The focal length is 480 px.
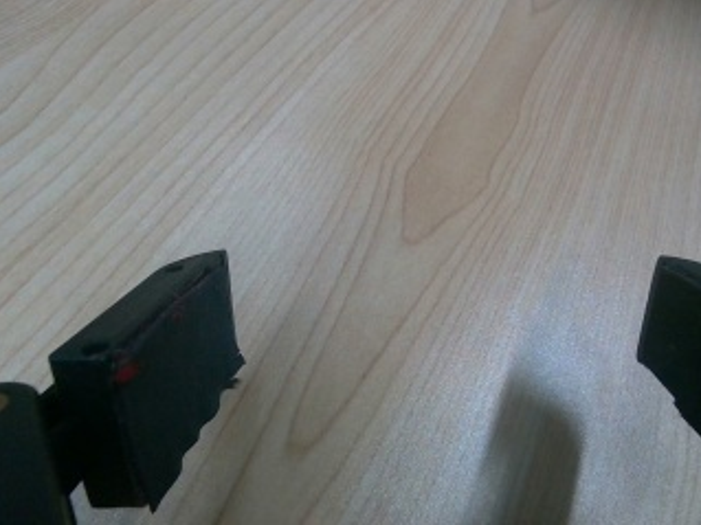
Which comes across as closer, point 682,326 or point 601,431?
point 682,326

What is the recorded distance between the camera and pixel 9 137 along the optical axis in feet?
0.451

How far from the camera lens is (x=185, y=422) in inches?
2.87

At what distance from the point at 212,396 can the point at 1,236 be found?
7.8 cm

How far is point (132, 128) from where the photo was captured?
0.466 ft

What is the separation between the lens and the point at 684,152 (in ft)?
0.499

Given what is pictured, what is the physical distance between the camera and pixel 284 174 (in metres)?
0.137

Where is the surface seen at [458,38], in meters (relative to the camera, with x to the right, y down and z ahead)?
(0.040, -0.084, 0.174)

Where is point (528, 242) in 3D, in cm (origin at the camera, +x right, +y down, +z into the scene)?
(5.0, -0.6, 13.0)

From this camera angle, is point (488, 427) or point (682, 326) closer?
point (682, 326)

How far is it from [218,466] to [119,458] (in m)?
0.042

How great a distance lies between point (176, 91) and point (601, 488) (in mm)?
156

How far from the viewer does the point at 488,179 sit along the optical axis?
0.141 m

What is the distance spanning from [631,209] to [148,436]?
5.51 inches

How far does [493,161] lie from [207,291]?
0.326ft

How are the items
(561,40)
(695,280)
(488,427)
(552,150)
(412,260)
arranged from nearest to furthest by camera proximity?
(695,280) → (488,427) → (412,260) → (552,150) → (561,40)

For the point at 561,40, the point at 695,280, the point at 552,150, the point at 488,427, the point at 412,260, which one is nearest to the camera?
the point at 695,280

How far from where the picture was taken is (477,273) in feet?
0.407

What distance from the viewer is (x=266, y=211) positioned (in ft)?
0.426

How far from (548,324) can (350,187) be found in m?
0.065

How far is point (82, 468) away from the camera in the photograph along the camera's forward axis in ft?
0.204

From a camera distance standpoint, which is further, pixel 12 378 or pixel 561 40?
pixel 561 40

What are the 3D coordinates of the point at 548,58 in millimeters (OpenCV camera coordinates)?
(74, -77, 172)
